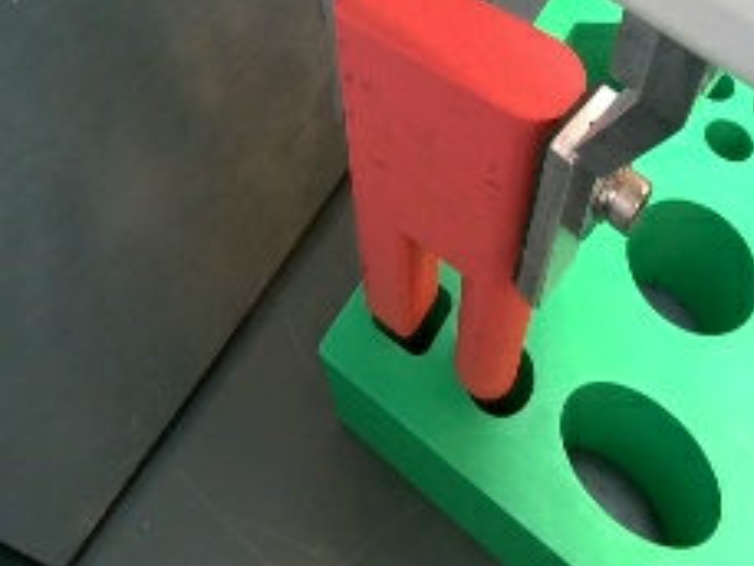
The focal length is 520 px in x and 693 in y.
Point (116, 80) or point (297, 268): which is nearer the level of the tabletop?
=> point (297, 268)
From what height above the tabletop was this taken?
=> 22.8 centimeters
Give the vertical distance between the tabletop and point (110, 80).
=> 8.5 centimeters
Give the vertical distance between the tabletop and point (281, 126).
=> 3.7 centimeters
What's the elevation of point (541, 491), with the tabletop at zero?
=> 4.9 centimeters
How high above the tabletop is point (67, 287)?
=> 5.5 centimeters
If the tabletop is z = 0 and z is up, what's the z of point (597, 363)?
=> 4.9 centimeters
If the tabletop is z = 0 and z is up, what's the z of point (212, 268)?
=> 2.6 centimeters
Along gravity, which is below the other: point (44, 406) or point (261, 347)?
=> point (261, 347)
